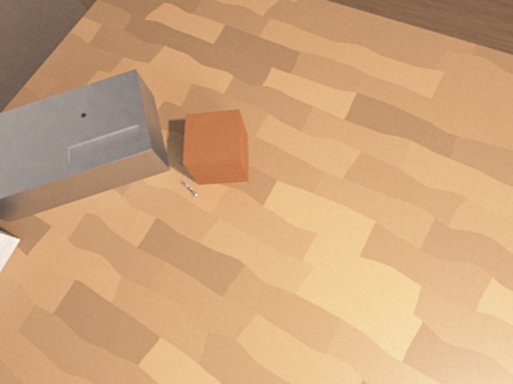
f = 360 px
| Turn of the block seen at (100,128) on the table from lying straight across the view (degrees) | 16° |
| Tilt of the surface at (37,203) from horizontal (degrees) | 90° |
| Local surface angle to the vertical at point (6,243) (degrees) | 0° |
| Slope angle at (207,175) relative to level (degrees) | 90° |
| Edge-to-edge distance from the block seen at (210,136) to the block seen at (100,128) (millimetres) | 38 mm |
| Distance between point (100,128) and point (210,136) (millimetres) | 136 mm |
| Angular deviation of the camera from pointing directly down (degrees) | 22° |
